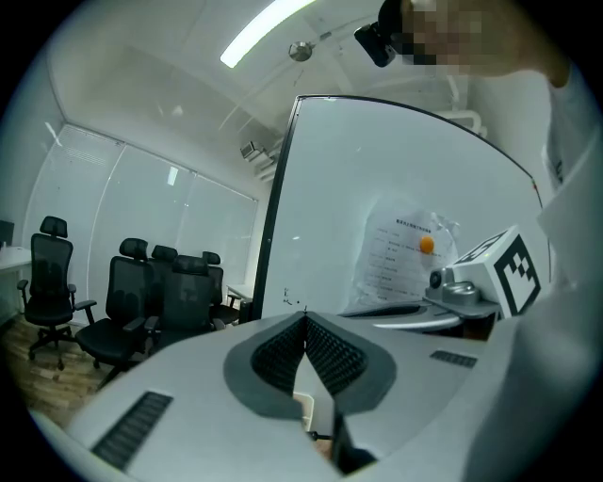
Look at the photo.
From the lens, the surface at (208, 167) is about 1797 mm away.
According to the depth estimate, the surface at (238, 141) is 2108 mm from the camera.
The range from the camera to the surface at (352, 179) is 248 mm.
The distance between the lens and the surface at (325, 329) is 79 mm.
